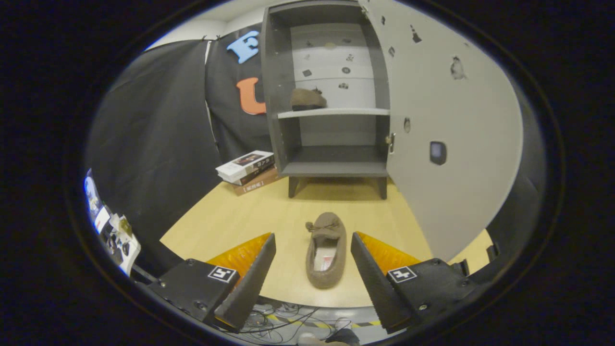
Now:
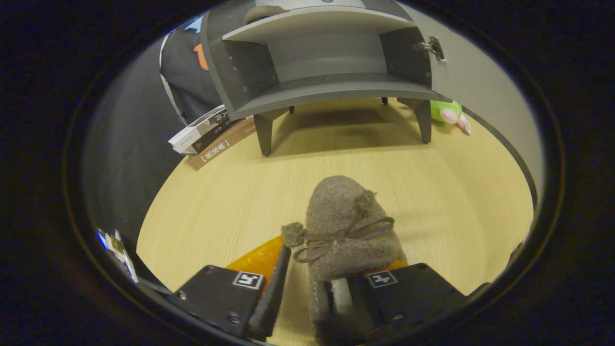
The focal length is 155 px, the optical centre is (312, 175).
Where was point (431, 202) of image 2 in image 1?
[372, 229]
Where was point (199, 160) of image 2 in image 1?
[241, 190]
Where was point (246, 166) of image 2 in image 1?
[278, 202]
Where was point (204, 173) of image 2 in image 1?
[243, 199]
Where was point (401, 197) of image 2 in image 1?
[357, 226]
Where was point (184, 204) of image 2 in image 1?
[230, 216]
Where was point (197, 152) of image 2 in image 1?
[241, 184]
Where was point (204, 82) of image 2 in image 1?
[243, 124]
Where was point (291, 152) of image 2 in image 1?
[305, 198]
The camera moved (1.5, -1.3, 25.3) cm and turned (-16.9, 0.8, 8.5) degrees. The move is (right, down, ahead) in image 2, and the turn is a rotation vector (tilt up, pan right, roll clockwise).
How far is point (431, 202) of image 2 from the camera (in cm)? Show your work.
In image 1: (372, 229)
Lens distortion: too large to triangulate
Depth ≈ 16.2 cm
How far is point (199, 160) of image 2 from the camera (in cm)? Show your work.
In image 1: (241, 190)
Lens distortion: too large to triangulate
Depth ≈ 35.8 cm
